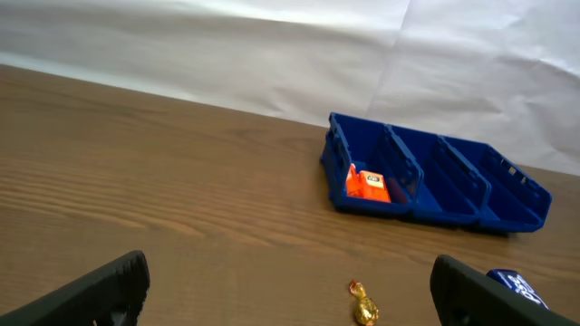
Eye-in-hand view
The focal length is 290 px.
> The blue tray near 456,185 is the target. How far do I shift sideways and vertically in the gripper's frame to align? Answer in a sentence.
You'd move 0.236 metres right and 0.148 metres down.
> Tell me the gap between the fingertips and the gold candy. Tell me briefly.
0.211 metres from the fingertips.
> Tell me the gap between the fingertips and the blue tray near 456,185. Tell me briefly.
0.423 metres from the fingertips.
